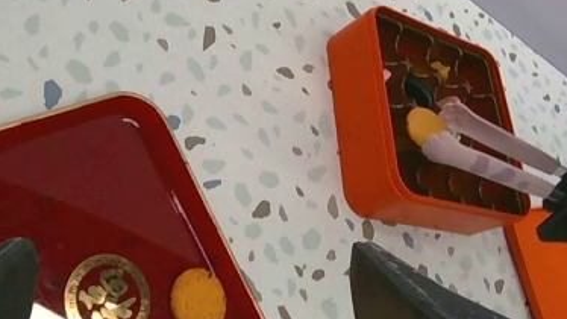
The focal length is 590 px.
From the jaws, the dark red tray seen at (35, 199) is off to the left as seen in the photo.
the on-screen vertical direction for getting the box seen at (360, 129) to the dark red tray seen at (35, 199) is down
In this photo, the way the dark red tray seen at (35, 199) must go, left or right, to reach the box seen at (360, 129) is right.
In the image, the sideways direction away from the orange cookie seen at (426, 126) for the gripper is left.
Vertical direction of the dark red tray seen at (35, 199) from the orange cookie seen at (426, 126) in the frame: down
